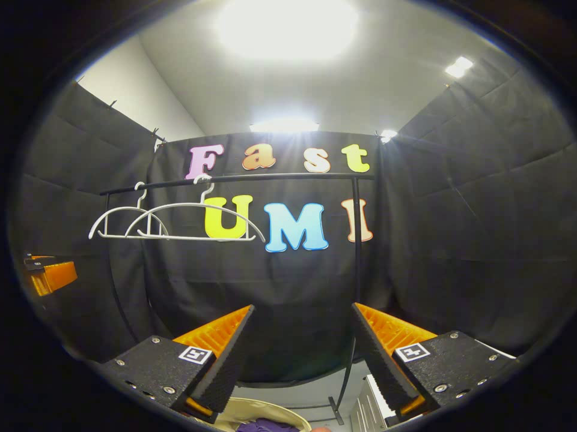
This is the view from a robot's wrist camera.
1. What is the distance between the surface at column 399, row 257 and the surface at column 332, row 342, measured point to point in inches? Tell me briefly.
About 29.4 inches, straight-line.
2. depth of the surface at column 344, row 228
(in inches) Answer in a sentence.
That's 43.4 inches.
3. Is the surface at column 399, row 257 more distant from the camera than 90 inches? Return a boolean.
False
4. Please determine whether the surface at column 450, row 255 is closer to the camera than the surface at column 318, row 347. Return a boolean.
True
5. Give the depth of the surface at column 339, row 234 relative to the camera. (in inches) Tell me briefly.
Roughly 43.1 inches from the viewpoint.
6. Please estimate how far the surface at column 339, row 234 lies from the surface at column 184, row 257. (in inches) Tell me briefly.
Roughly 37.7 inches.
7. Depth reading at the surface at column 332, row 342 in inches? Tell me briefly.
Approximately 37.8 inches.
8. How far back from the lens is the surface at column 184, row 257 in inches? Answer in a sentence.
Its depth is about 40.6 inches.
